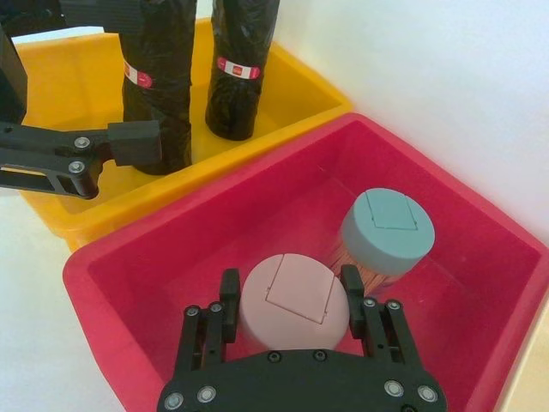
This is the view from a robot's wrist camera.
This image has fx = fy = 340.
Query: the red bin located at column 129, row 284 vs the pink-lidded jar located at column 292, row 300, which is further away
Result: red bin
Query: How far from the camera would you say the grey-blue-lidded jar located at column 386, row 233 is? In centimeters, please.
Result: 17.7
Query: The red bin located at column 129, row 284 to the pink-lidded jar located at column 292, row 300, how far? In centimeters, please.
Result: 10.4
